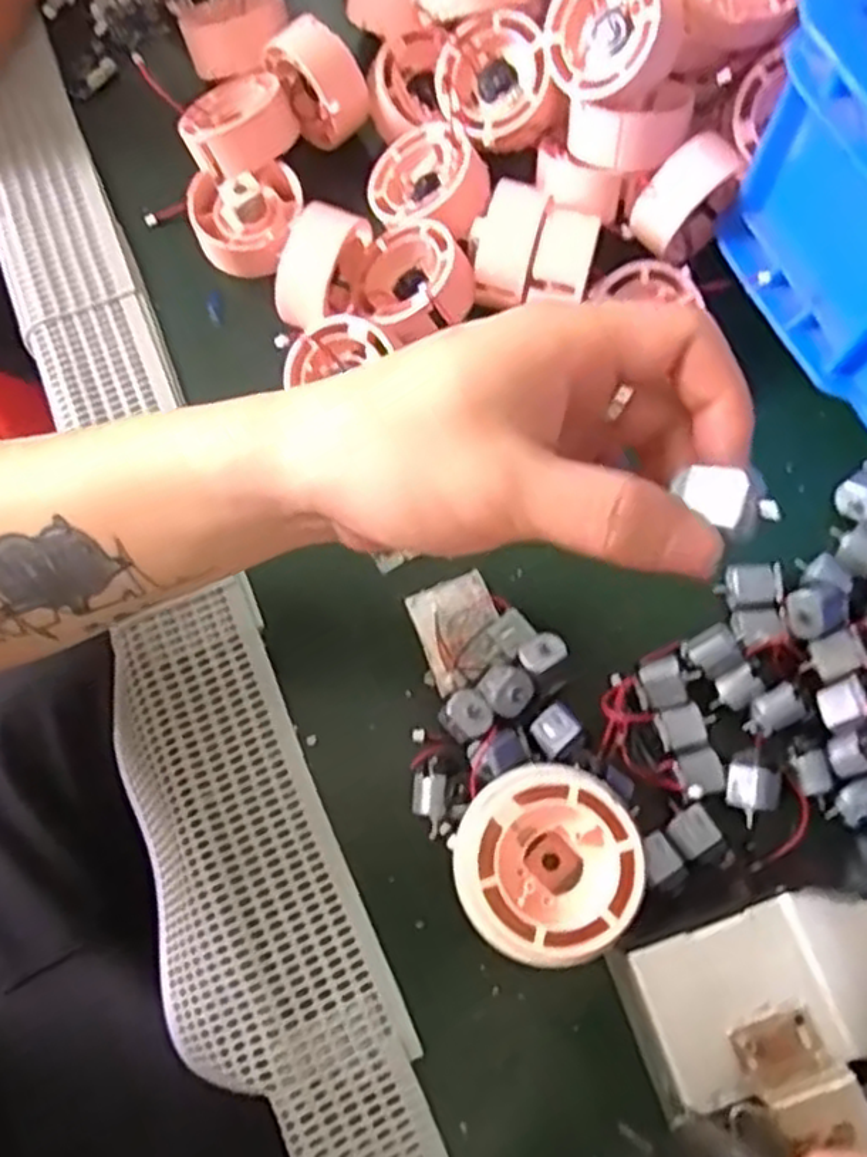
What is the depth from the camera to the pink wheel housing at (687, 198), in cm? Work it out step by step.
Edge pixels: (730, 144), (648, 250)
True size parallel to the image plane ≈ 6.1 cm
Size in pixels = √((730 − 648)² + (250 − 144)²) = 134 px
Focal length ≈ 900 px
Distance from the camera = focal length × true size ÷ size in pixels = 900 × 6.1 ÷ 134 = 41.0 cm
